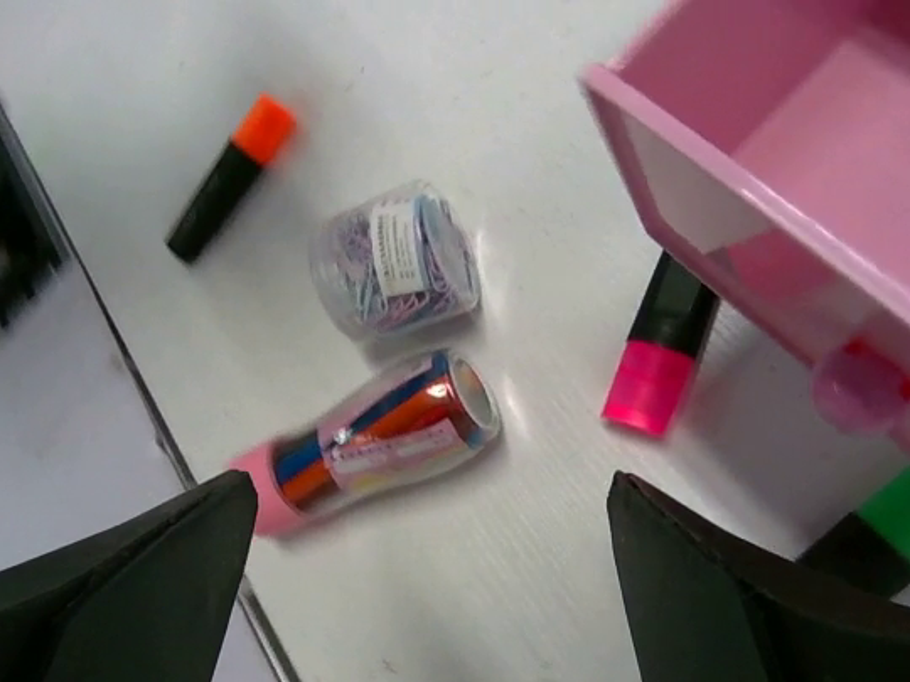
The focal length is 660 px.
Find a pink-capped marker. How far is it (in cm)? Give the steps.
Pixel: (678, 312)
Opposite edges: (628, 333), (696, 359)
Apparent span = √((696 - 628)² + (359 - 333)²) = 73 px
Actual span ≈ 2.7 cm
Depth = focal length × actual span / apparent span = 660 × 2.7 / 73 = 24.4 cm
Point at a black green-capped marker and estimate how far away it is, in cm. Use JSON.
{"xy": [905, 529], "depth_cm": 20.9}
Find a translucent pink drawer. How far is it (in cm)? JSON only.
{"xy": [804, 143], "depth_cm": 17.4}
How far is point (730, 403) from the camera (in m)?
0.251
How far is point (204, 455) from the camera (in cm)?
35.8
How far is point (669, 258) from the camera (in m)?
0.259
